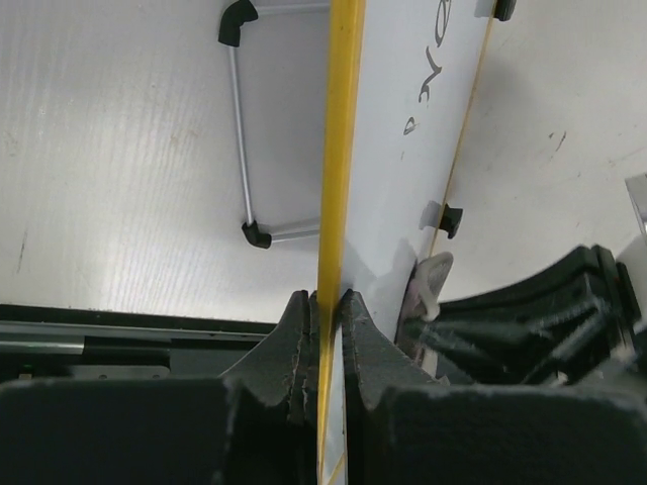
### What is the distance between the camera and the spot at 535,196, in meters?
0.395 m

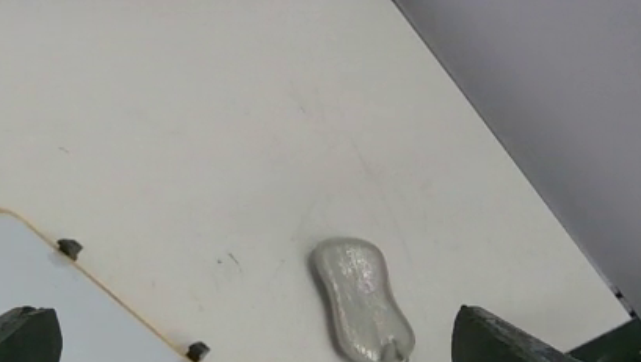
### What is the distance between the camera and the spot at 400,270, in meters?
0.754 m

